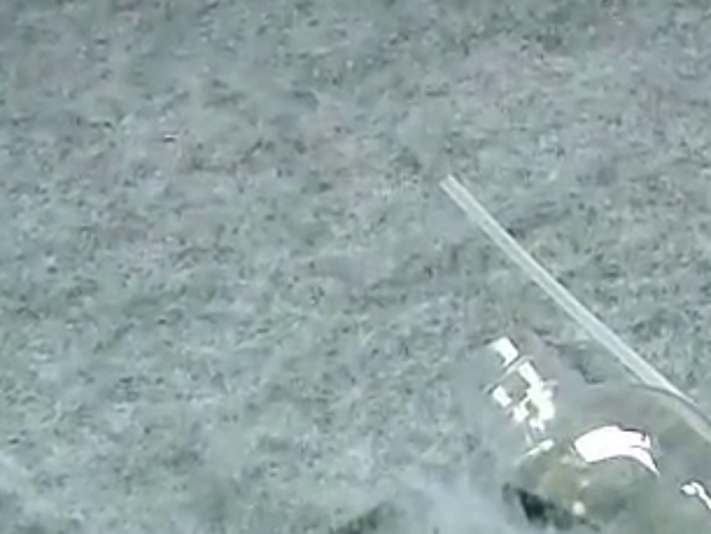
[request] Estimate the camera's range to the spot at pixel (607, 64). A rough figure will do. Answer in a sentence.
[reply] I'd estimate 243 mm.
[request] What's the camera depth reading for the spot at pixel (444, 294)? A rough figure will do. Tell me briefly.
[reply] About 213 mm.
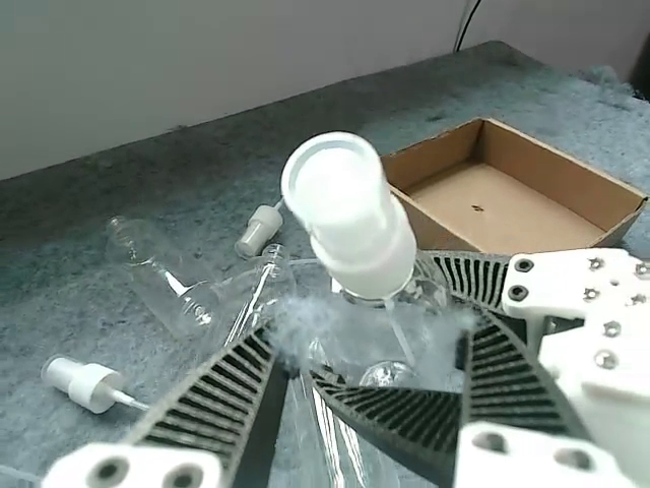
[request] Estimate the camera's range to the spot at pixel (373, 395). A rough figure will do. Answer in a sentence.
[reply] I'd estimate 135 mm.
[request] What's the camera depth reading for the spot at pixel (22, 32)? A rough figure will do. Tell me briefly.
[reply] About 368 mm.
